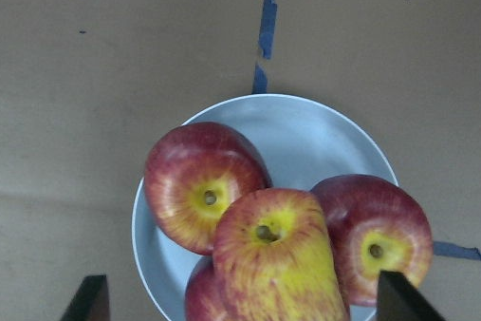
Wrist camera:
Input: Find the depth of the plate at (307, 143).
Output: 12.0 inches
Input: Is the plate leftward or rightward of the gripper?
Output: Right
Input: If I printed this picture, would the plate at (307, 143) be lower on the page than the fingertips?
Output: No
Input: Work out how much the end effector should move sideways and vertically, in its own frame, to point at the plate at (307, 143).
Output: Right 2.2 inches, then up 1.3 inches
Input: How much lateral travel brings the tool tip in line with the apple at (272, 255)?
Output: Right 0.6 inches
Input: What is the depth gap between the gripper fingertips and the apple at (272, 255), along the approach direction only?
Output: 1.1 inches
